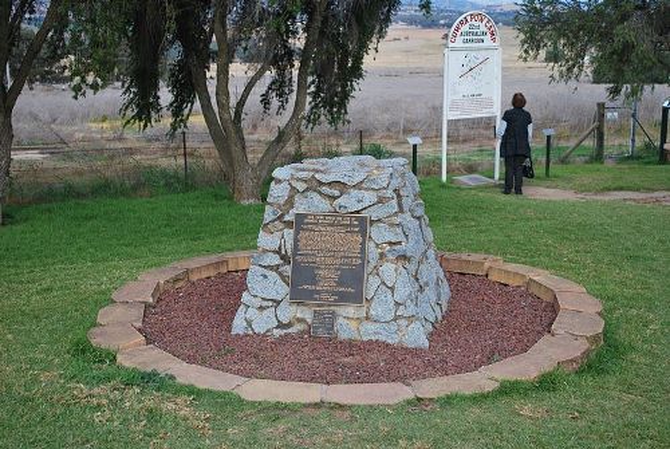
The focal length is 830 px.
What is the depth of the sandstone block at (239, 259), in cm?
803.9
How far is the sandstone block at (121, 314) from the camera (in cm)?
639.1
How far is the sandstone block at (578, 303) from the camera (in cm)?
650.8
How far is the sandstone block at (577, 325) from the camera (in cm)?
592.8
